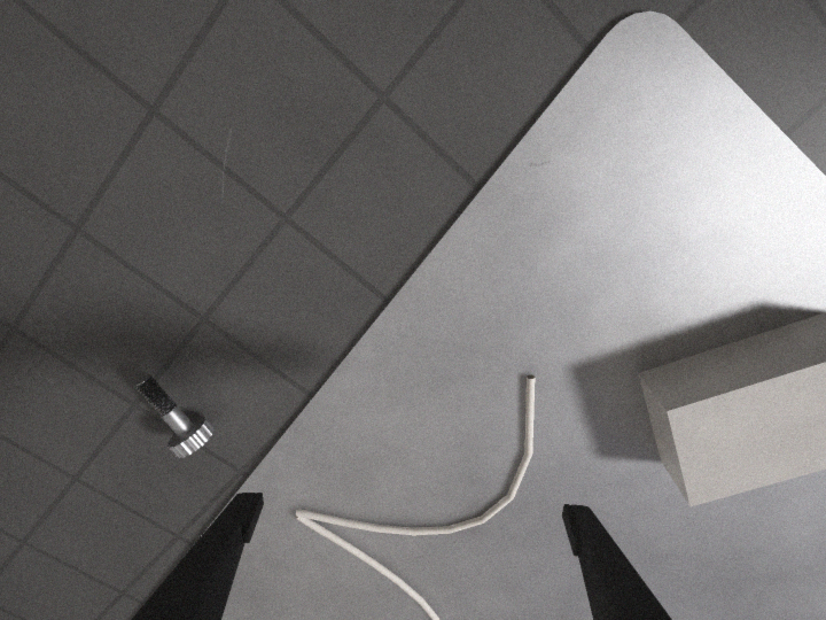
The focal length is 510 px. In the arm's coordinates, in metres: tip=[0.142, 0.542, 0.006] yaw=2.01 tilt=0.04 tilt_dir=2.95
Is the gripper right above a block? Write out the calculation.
Block: at (742, 412)
Spot straight below the gripper: (413, 377)
Gap right in the image ≈ 0.126 m
Gap up in the image ≈ 0.005 m (measured parallel to the ground, though from here the point appears below the landing spot)
Image right, in the arm's axes = (cos(yaw), sin(yaw)) = (cos(2.01), sin(2.01)) = (-0.425, 0.905)
Image up, in the arm's axes = (-sin(yaw), cos(yaw)) = (-0.905, -0.425)
Move = gap right × image right + gap up × image up = 0.126 × (-0.425, 0.905) + 0.005 × (-0.905, -0.425) = (-0.058, 0.112) m
New position = tip + move = (0.142, 0.542) + (-0.058, 0.112) = (0.084, 0.654) m
Distance to move = √((-0.058)² + 0.112²) = 0.126 m
Lined up (within 0.02 m)? 0.126 ≥ 0.02, so no
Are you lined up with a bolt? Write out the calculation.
Bolt: at (176, 418)
Spot straight below the gripper: (413, 377)
Gap right in the image ≈ -0.101 m
Gap up in the image ≈ -0.017 m
Image right, in the arm's axes = (cos(yaw), sin(yaw)) = (cos(2.01), sin(2.01)) = (-0.425, 0.905)
Image up, in the arm's axes = (-sin(yaw), cos(yaw)) = (-0.905, -0.425)
Move = gap right × image right + gap up × image up = -0.101 × (-0.425, 0.905) + (-0.017) × (-0.905, -0.425) = (0.058, -0.084) m
New position = tip + move = (0.142, 0.542) + (0.058, -0.084) = (0.200, 0.458) m
Distance to move = √(0.058² + (-0.084)²) = 0.102 m
Lined up (within 0.02 m)? 0.102 ≥ 0.02, so no
